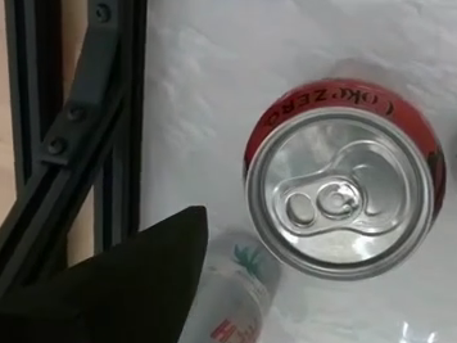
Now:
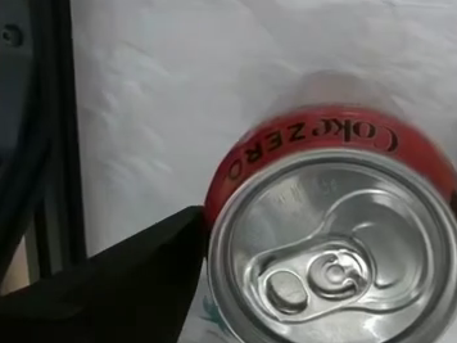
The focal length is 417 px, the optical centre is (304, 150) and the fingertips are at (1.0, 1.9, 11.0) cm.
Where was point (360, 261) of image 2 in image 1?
[355, 192]
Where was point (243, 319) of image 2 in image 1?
[267, 229]
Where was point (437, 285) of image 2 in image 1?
[412, 218]
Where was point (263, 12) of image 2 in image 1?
[309, 6]
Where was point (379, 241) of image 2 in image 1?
[371, 179]
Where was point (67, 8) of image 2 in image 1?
out of view
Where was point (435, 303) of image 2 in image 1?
[410, 232]
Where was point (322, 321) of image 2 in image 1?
[324, 236]
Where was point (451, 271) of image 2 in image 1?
[422, 208]
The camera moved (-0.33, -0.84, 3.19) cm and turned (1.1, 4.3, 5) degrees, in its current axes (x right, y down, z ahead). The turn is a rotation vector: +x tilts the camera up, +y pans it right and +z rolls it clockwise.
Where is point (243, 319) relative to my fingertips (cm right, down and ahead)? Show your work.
In image 1: (267, 229)
Lens distortion: small
Corrected for the turn = (267, 229) rotated by (-1.1, -4.3, -5) degrees = (243, 242)
Disparity in y = 242 - 319 = -77 px
Pixels from centre = 242 - 150 = 92 px
Depth = (focal length * move down - pixels from centre * move ahead) / disparity = (417 * (-0.84) - 92 * 3.19) / (-77) = (-350.28 - 293.48) / (-77) = -643.76 / (-77) = 8.4 cm
Right of the camera = (x - centre x) * depth / focal length = (243 - 304) * 8.4 / 417 = -1.2 cm
Down from the camera = (y - centre y) * depth / focal length = (319 - 150) * 8.4 / 417 = 3.4 cm
From the fingertips = (right, down, depth) - fingertips = (-1.2, 3.4, 8.4) - (1.0, 1.9, 11.0) = (-2.2, 1.5, -2.6) cm
Between the fingers? maybe
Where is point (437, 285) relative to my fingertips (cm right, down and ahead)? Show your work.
In image 1: (412, 218)
Lens distortion: small
Corrected for the turn = (412, 218) rotated by (-1.1, -4.3, -5) degrees = (385, 217)
Disparity in y = 217 - 285 = -68 px
Pixels from centre = 217 - 150 = 67 px
Depth = (focal length * move down - pixels from centre * move ahead) / disparity = (417 * (-0.84) - 67 * 3.19) / (-68) = (-350.28 - 213.73) / (-68) = -564.01 / (-68) = 8.3 cm
Right of the camera = (x - centre x) * depth / focal length = (437 - 304) * 8.3 / 417 = 2.6 cm
Down from the camera = (y - centre y) * depth / focal length = (285 - 150) * 8.3 / 417 = 2.7 cm
From the fingertips = (right, down, depth) - fingertips = (2.6, 2.7, 8.3) - (1.0, 1.9, 11.0) = (1.6, 0.8, -2.7) cm
Between the fingers? maybe
